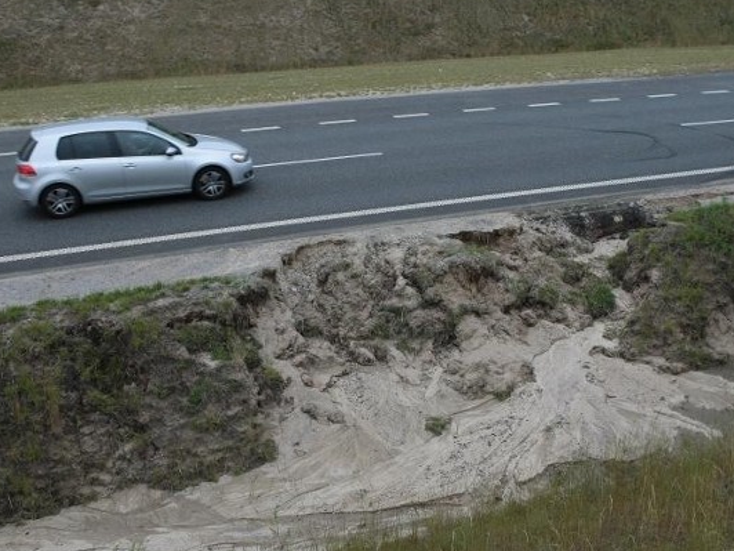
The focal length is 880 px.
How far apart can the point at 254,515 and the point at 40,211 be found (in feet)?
24.5

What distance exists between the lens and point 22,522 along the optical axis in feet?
30.4

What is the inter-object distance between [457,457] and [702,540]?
421 centimetres

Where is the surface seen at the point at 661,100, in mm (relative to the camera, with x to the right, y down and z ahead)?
(7660, -4557, 22596)

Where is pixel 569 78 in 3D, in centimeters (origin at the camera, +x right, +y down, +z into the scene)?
(620, -605, 2671)

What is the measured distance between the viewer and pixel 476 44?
129 ft

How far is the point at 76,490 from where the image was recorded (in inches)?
375

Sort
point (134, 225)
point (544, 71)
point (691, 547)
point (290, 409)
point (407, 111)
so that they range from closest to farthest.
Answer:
point (691, 547), point (290, 409), point (134, 225), point (407, 111), point (544, 71)

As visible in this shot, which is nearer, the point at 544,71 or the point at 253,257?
the point at 253,257

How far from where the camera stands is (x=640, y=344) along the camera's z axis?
11246 millimetres

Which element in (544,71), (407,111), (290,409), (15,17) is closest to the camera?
(290,409)

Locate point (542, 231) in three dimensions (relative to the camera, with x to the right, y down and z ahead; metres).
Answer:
(2.52, -0.63, 12.49)

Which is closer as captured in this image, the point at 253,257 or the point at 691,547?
the point at 691,547

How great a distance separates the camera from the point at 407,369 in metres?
10.8

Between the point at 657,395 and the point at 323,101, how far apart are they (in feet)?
49.5

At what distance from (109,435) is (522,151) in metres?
10.1

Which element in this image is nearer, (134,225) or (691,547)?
(691,547)

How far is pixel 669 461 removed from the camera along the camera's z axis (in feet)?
25.9

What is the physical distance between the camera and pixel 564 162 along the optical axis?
1598 centimetres

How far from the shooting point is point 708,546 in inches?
221

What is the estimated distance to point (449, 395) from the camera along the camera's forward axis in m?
10.6

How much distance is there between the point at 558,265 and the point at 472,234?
1.26 metres

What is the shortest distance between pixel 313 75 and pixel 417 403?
22052 mm
